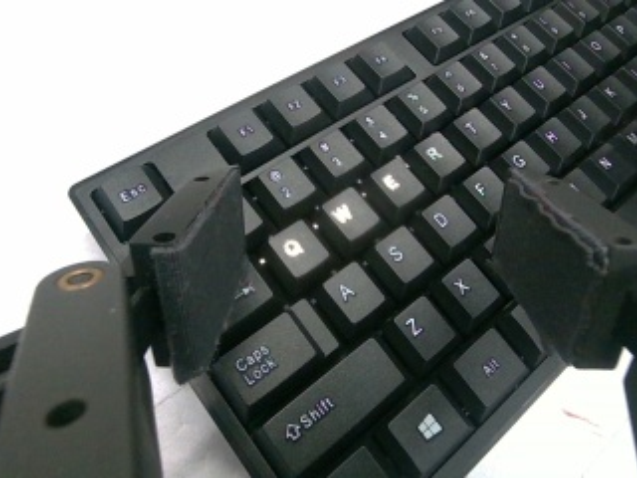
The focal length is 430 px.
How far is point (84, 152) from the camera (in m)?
0.145
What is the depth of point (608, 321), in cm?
7.5
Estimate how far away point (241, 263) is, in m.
0.114
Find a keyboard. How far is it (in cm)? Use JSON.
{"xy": [385, 365], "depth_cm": 11.2}
